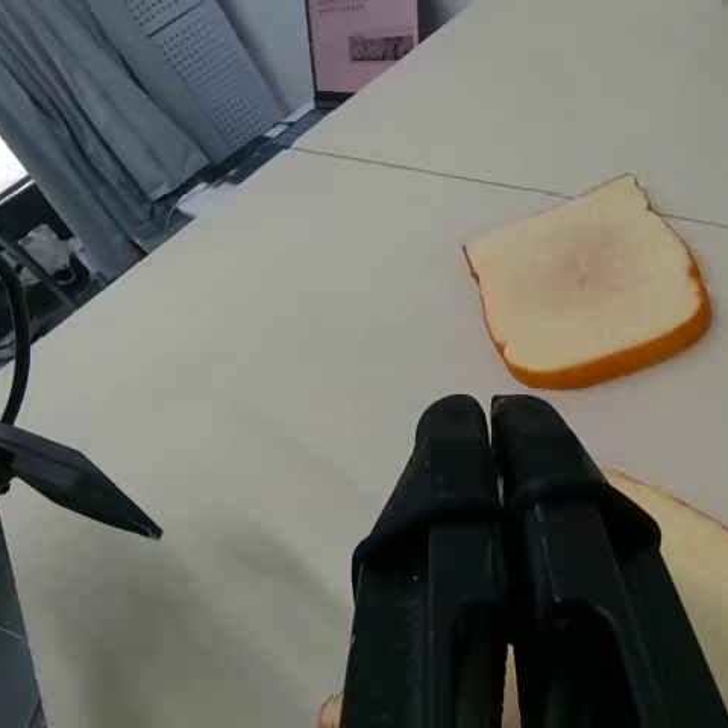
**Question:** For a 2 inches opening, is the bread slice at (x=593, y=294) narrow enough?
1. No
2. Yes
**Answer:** 1

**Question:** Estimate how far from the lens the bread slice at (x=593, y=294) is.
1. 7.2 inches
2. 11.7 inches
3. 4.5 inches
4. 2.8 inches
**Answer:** 2

